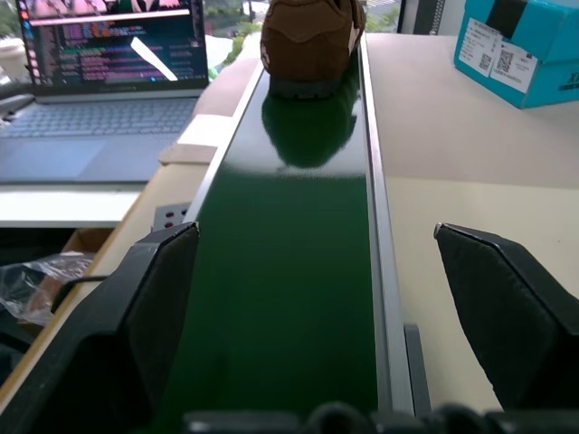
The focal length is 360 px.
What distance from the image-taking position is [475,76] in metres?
0.42

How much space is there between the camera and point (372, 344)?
4.72 inches

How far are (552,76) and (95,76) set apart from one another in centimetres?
64.3

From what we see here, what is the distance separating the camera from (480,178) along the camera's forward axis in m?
0.28

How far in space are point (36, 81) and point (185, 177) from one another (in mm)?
510

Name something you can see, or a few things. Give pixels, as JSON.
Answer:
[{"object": "green conveyor", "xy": [298, 272]}]

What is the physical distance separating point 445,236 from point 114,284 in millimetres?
84

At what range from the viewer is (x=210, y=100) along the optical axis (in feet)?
1.35

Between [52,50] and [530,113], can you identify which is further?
[52,50]

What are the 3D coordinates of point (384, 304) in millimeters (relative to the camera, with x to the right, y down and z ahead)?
(35, 31, 130)

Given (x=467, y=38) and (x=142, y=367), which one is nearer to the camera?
(x=142, y=367)

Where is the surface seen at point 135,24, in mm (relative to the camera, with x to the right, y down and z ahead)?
(-259, -328, 596)

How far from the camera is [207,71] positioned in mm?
583

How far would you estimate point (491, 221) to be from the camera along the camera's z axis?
0.24 m

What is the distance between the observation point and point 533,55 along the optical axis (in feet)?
1.11

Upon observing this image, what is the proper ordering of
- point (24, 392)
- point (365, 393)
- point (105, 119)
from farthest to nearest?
point (105, 119)
point (365, 393)
point (24, 392)

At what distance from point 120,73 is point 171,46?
3.81 inches

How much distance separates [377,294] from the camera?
0.438 feet
